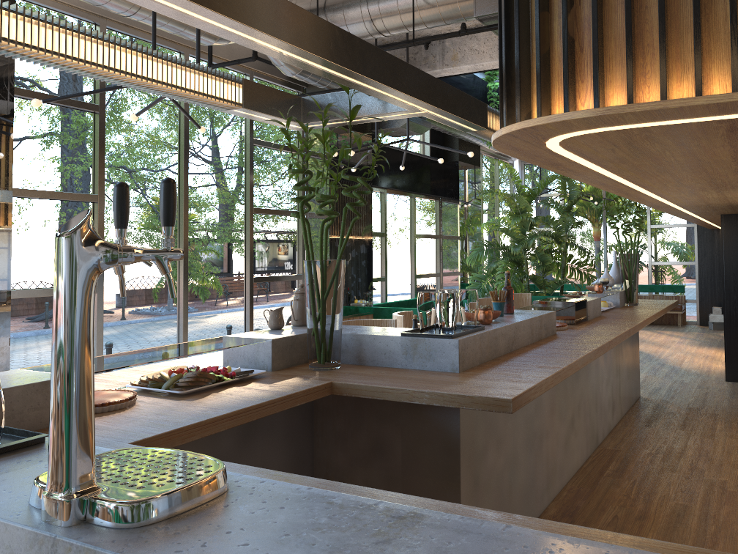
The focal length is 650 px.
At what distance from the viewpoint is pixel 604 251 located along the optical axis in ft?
47.1

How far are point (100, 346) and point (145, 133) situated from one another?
6.77ft

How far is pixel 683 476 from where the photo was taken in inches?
178

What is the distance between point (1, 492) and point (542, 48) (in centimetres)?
193

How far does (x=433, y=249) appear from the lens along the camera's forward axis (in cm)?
1181

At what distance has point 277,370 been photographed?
3.18 metres

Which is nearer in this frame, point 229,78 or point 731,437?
point 229,78

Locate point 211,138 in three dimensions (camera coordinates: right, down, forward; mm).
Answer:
(-1729, -1530, 7243)

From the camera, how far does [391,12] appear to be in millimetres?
5338

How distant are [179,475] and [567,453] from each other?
3881mm

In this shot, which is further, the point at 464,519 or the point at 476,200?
the point at 476,200

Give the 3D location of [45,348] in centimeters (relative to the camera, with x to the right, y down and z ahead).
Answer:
(-269, 58, 578)

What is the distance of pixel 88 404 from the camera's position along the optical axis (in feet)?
3.48

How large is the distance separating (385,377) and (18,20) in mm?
1950

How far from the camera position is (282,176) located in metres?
8.26

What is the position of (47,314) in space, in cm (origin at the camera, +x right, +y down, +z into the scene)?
(-268, 30, 578)

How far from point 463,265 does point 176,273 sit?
6174 mm

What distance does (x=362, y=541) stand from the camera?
36.7 inches

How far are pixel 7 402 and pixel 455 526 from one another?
170 centimetres

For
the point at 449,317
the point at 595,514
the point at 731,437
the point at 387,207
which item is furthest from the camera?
the point at 387,207

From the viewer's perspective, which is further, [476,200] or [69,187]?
[476,200]

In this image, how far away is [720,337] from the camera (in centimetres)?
1139

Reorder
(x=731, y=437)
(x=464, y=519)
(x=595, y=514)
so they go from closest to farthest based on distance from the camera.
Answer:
(x=464, y=519)
(x=595, y=514)
(x=731, y=437)
